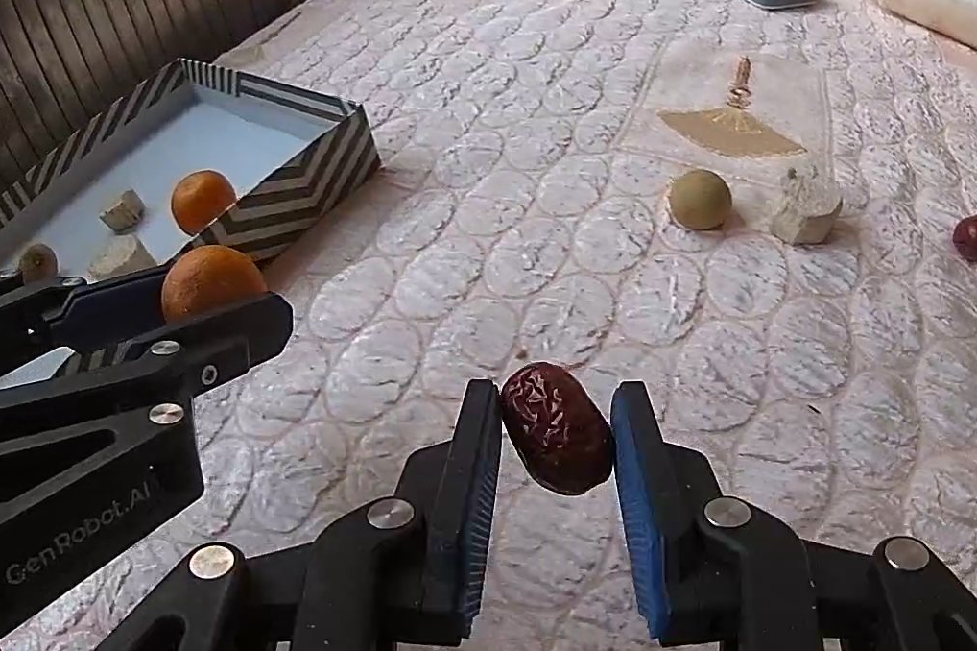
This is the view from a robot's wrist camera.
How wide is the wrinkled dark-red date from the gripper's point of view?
0.018 metres
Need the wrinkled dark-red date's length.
0.028 metres
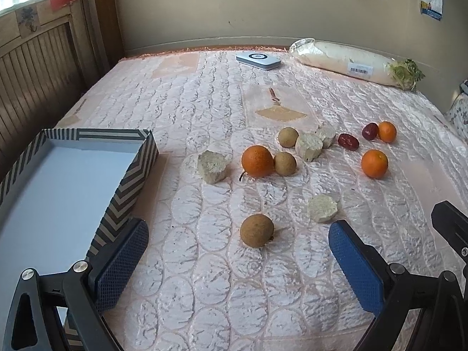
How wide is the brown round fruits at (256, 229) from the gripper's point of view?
0.028 metres
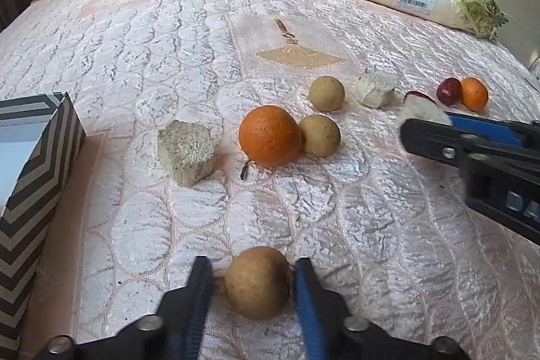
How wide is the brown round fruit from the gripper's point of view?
0.026 metres
